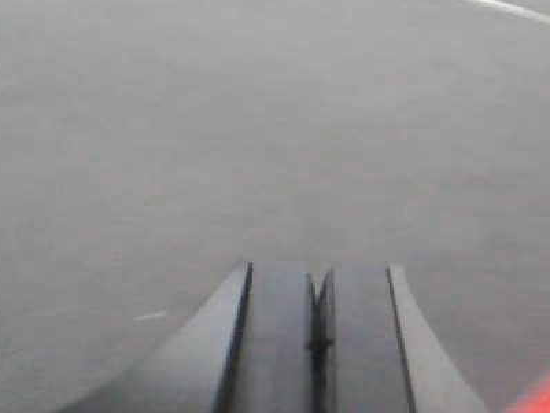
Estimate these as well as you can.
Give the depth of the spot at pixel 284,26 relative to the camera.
74.7 cm.
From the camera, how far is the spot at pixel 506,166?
47.3 cm.
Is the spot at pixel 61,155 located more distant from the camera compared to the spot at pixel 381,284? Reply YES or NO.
YES.
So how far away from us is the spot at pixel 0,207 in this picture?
39.7 cm.
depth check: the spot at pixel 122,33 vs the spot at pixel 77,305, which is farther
The spot at pixel 122,33.
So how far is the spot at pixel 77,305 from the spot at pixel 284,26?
49.8 cm.
